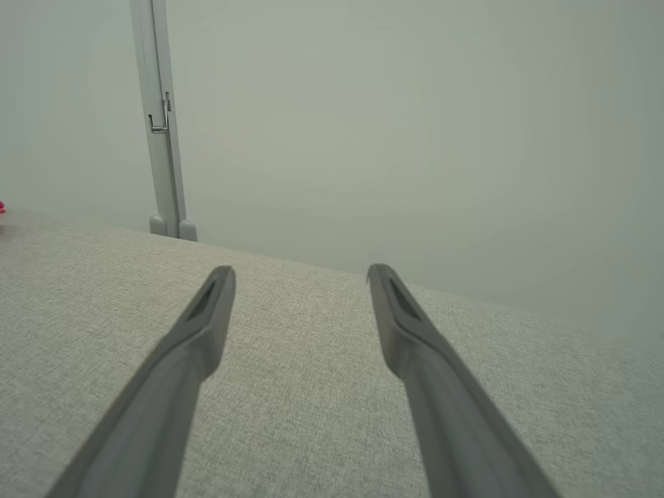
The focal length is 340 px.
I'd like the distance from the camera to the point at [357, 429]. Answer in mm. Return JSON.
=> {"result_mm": 171}
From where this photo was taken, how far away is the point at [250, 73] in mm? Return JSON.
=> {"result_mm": 550}
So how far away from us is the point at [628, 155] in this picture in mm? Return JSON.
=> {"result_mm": 499}
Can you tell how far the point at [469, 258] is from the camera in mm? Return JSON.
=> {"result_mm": 610}
